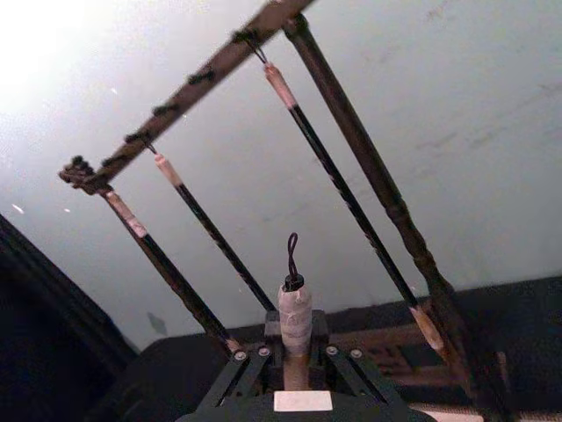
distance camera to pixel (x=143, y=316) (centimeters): 83.3
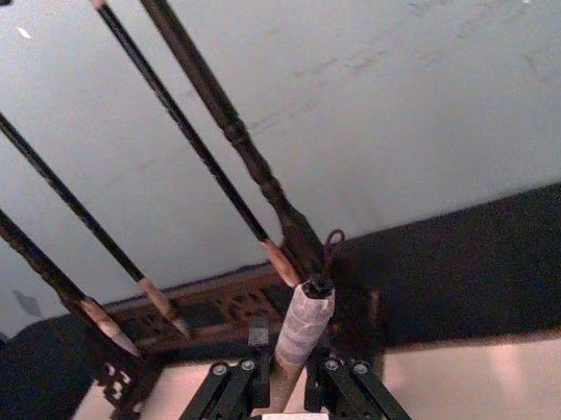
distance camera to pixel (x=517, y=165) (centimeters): 36.0
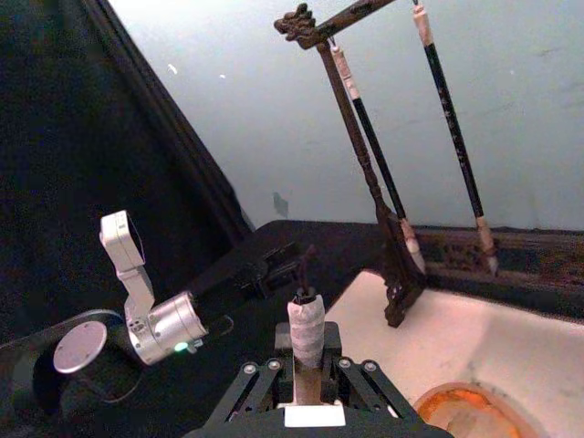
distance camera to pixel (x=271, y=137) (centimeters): 76.9
